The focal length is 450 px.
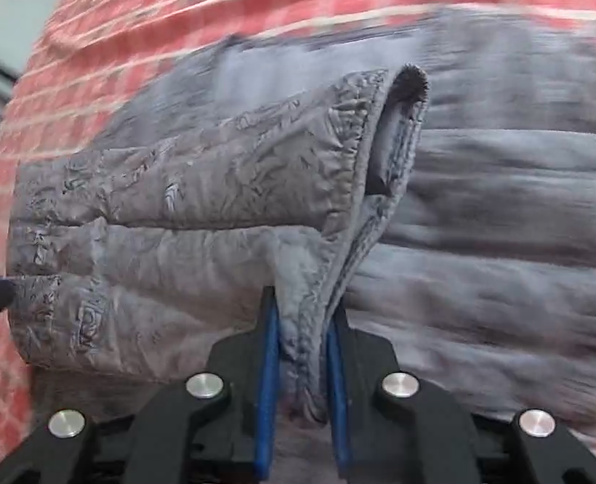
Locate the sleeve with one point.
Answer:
(190, 189)

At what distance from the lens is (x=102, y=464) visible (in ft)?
0.220

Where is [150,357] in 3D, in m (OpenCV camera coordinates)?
(-0.059, 0.048, 0.170)

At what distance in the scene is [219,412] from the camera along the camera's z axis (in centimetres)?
7.8

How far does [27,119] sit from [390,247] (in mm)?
586

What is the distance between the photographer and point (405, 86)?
0.129m

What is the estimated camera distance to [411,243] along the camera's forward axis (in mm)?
216

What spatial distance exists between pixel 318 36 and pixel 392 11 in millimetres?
56

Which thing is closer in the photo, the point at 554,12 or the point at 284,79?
the point at 554,12

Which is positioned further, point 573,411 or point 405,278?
point 405,278

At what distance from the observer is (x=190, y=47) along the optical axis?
1.228ft

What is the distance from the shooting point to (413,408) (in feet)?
0.239

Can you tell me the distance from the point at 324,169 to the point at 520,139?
4.91 inches

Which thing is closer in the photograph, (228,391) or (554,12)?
(228,391)

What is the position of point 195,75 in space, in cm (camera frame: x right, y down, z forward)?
(-8.1, -13.0, 32.9)

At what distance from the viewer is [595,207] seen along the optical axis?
0.555 feet

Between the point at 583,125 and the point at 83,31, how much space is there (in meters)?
0.621

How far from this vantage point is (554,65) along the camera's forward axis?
18.9 centimetres
